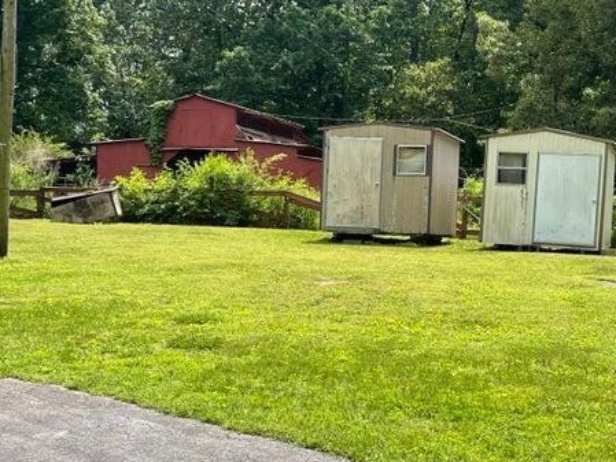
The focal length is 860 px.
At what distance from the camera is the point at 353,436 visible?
12.9 ft

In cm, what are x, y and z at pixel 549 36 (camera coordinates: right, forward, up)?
(855, 3060, 689)

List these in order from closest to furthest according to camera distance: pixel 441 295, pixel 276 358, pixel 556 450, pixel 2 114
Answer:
1. pixel 556 450
2. pixel 276 358
3. pixel 441 295
4. pixel 2 114

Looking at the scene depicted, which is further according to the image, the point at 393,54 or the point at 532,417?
the point at 393,54

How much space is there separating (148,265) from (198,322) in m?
4.38

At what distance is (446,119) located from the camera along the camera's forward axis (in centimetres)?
3771

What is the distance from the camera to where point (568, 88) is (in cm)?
3020

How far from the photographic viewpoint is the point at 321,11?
4029 cm

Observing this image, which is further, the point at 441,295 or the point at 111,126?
the point at 111,126

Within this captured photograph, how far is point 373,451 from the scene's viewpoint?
3762 millimetres

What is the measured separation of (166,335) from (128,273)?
3923 millimetres

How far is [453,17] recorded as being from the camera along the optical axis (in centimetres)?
4196

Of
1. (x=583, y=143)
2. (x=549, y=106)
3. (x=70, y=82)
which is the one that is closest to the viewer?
(x=583, y=143)

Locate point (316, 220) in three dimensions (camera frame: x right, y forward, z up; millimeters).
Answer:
(204, 21423, 272)

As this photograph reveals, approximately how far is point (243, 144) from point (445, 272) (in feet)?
65.9

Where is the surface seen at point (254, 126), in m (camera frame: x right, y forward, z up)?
(-2.00, 32.34, 3.90)

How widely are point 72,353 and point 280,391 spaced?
170cm

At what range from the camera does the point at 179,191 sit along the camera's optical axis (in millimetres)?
22649

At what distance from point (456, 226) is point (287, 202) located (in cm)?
462

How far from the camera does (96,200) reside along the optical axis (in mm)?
21504

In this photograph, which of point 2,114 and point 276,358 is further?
point 2,114

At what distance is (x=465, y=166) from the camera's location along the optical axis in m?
37.9

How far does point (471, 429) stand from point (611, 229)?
13.6 meters
